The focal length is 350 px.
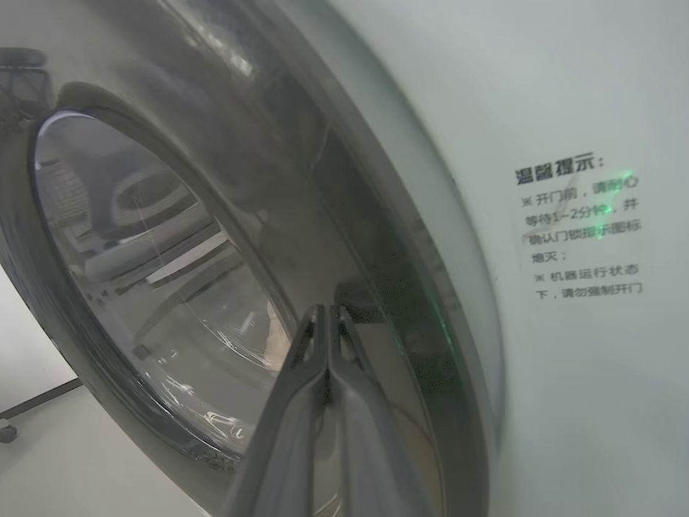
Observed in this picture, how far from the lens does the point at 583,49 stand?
7.3 centimetres

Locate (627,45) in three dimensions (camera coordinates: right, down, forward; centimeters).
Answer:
(5.6, -4.2, 7.1)

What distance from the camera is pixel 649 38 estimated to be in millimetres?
70

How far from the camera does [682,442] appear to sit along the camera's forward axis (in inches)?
3.95

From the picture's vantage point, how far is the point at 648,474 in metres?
0.107

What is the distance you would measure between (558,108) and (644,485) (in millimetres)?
116

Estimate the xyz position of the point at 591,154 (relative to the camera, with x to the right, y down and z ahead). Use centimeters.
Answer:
(5.4, -2.3, 8.0)

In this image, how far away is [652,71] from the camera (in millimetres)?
72

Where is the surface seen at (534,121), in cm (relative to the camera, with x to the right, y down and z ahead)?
(4.1, -3.0, 7.9)

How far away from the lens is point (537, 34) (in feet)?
0.247

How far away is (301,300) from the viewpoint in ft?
0.355

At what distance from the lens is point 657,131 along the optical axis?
76 mm

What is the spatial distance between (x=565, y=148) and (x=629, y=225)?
2.3 centimetres

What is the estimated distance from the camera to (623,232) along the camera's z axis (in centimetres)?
8.4

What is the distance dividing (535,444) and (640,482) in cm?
3.3
